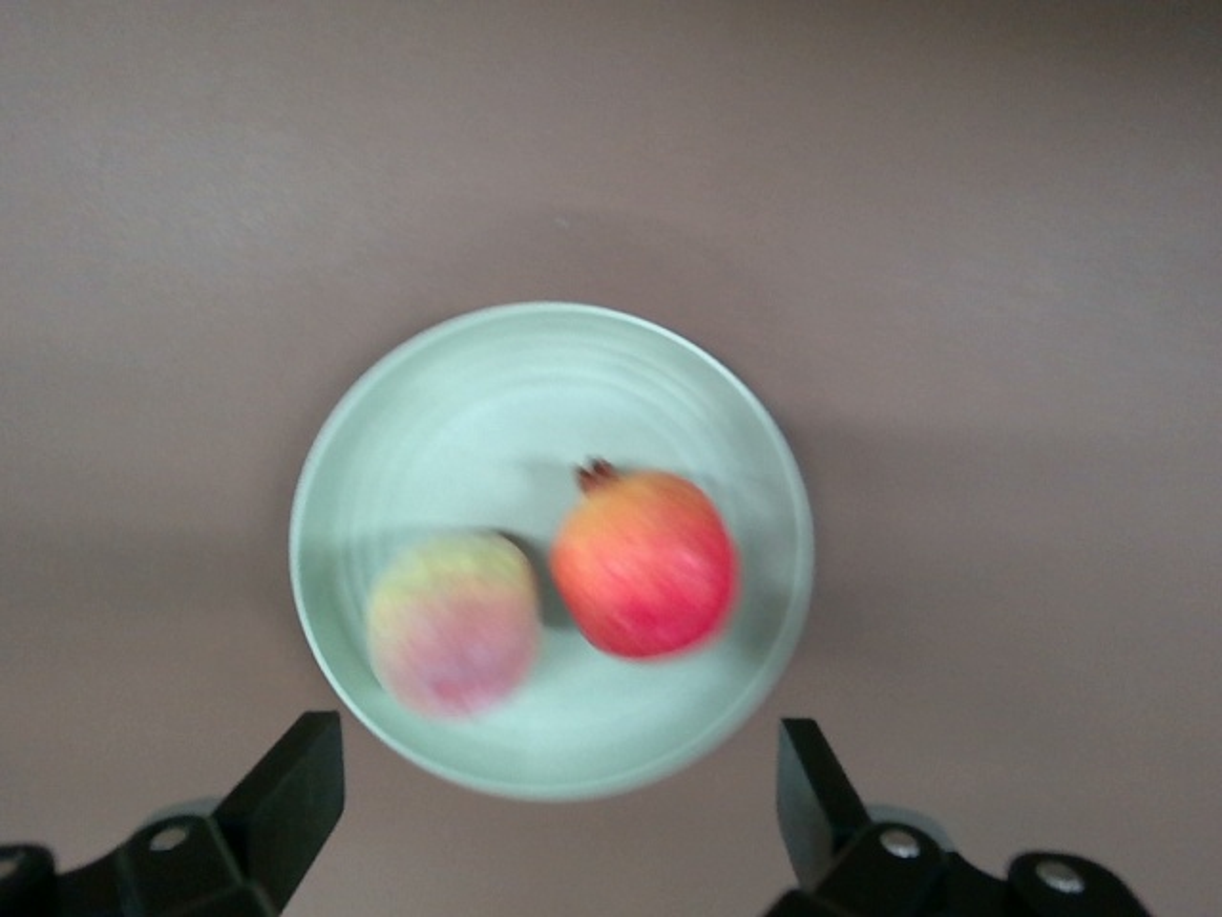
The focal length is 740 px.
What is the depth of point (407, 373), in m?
0.314
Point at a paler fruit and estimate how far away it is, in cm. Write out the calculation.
Pixel: (451, 625)
Endpoints: (366, 633), (540, 618)
Span in pixels = sqrt((540 - 366)**2 + (633 - 618)**2) = 175 px
Physical span ~ 7.0 cm
Distance from the camera = focal length * physical span / span in pixels = 740 * 7.0 / 175 = 29.6 cm
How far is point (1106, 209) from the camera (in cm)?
34.0
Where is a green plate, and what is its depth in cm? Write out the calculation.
Pixel: (464, 430)
Endpoints: (291, 551), (812, 551)
Span in pixels = 812 - 291 = 521 px
Physical span ~ 22.9 cm
Distance from the camera = focal length * physical span / span in pixels = 740 * 22.9 / 521 = 32.5 cm
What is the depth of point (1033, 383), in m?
0.353
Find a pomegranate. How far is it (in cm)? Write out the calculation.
Pixel: (642, 553)
Endpoints: (558, 535), (736, 594)
Span in pixels = sqrt((736 - 558)**2 + (594 - 535)**2) = 188 px
Physical span ~ 7.5 cm
Distance from the camera = focal length * physical span / span in pixels = 740 * 7.5 / 188 = 29.5 cm
